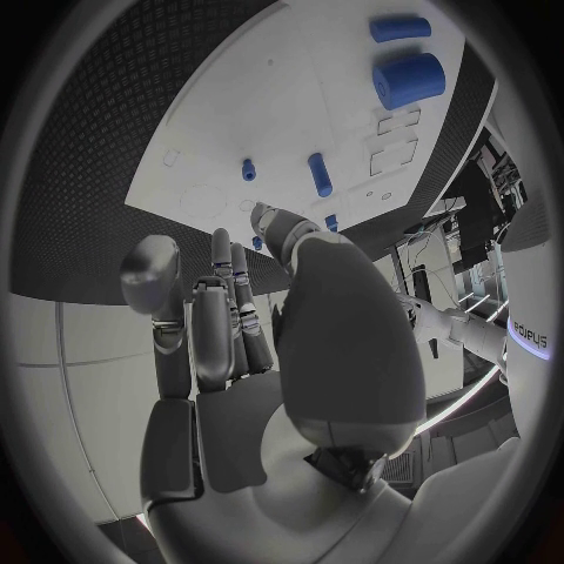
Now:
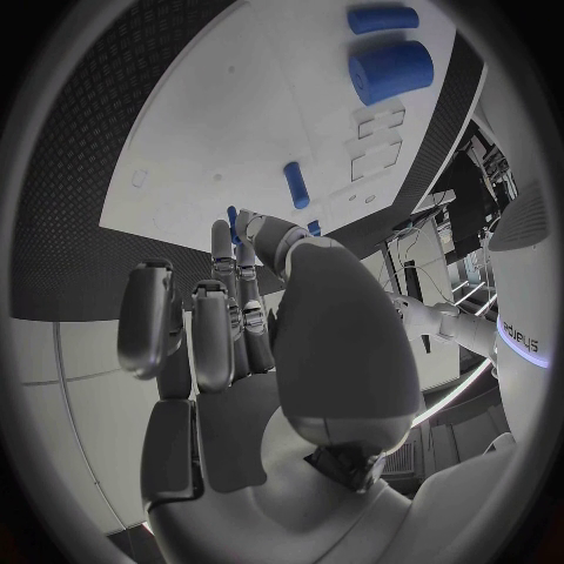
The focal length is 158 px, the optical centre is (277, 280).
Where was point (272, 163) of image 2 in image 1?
[298, 153]
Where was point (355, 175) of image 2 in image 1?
[374, 170]
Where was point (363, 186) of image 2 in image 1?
[380, 182]
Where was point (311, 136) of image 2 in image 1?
[336, 130]
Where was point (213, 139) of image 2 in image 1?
[247, 124]
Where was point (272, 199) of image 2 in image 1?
[294, 189]
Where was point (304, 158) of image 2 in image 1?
[328, 149]
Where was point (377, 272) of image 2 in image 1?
[389, 272]
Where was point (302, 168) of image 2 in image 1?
[325, 159]
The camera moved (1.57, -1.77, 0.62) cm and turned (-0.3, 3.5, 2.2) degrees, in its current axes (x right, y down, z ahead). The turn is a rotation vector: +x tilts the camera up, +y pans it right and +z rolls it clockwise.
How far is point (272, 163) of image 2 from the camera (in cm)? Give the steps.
Match in image 1: (298, 153)
Lens distortion: too large to triangulate
Depth by eye ≈ 15.6 cm
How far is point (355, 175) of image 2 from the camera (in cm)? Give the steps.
Match in image 1: (374, 170)
Lens distortion: too large to triangulate
Depth by eye ≈ 18.4 cm
